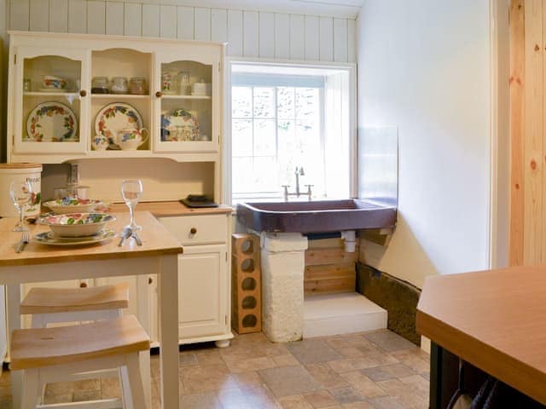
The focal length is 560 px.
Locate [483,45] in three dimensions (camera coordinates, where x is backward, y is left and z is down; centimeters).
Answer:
(-286, -108, -81)

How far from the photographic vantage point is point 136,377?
1.70 m

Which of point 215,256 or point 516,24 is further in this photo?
point 215,256

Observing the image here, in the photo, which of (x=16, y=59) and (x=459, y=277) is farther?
(x=16, y=59)

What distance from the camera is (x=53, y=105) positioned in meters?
3.33

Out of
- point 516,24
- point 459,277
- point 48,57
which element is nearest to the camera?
point 459,277

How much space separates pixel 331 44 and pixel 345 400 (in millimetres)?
2588

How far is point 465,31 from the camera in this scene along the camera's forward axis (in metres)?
2.99

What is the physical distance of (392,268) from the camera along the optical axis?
3779mm

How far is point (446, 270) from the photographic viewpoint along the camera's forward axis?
3.20m

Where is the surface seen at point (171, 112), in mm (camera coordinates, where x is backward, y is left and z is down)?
(-3537, 645, -586)

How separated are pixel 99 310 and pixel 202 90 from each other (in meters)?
1.85

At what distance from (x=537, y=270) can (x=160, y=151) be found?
98.1 inches

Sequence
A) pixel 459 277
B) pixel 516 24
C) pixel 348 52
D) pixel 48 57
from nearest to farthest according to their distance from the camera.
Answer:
pixel 459 277
pixel 516 24
pixel 48 57
pixel 348 52

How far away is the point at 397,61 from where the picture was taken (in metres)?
3.65

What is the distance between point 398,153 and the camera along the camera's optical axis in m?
3.65

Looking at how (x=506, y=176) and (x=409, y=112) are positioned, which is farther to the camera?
(x=409, y=112)

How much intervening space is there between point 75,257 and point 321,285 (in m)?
2.71

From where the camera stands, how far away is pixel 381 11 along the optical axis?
382cm

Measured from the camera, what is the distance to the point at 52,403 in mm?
2711

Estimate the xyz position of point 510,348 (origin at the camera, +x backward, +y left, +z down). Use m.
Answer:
(-0.88, -0.38, 0.23)

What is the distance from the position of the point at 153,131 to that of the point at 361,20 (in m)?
1.78

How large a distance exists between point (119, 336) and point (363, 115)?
2869 millimetres
